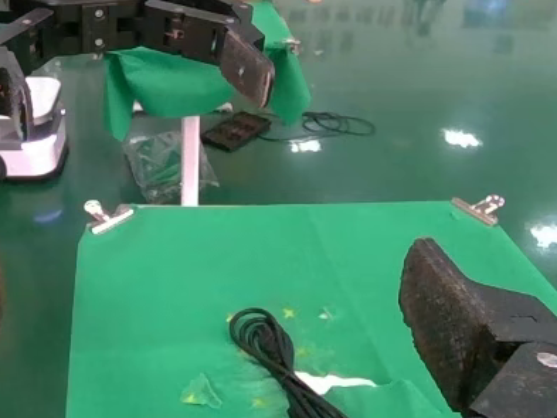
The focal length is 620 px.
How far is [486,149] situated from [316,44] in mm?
1293

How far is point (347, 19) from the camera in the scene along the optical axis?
12.472 ft

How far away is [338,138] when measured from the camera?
2.718 metres

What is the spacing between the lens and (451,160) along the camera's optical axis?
2609 millimetres

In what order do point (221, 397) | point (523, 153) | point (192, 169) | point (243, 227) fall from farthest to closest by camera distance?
point (523, 153) → point (192, 169) → point (243, 227) → point (221, 397)

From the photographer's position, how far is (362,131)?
2.781 m

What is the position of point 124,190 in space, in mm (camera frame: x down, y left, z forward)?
(-77, 636, 2482)

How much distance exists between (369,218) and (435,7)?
335.2 cm

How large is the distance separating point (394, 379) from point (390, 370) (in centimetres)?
1.2

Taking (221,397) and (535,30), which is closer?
(221,397)

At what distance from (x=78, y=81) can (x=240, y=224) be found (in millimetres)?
2582

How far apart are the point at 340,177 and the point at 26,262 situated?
3.974ft

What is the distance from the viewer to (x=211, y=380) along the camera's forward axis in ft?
2.144

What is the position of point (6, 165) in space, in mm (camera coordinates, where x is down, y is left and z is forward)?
(-182, 1109, 2380)

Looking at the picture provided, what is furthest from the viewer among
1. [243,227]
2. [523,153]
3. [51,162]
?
[523,153]

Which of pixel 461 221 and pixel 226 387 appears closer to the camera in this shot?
pixel 226 387

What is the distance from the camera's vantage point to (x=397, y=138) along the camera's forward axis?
274.7cm

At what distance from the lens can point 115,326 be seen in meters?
0.703

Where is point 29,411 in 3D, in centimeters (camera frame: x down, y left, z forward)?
(53.5, 65.2, 152.8)

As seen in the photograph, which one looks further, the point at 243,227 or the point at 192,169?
the point at 192,169

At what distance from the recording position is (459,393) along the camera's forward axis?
0.129m

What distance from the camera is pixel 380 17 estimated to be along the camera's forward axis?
3.821 meters

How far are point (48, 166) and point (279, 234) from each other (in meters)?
1.817
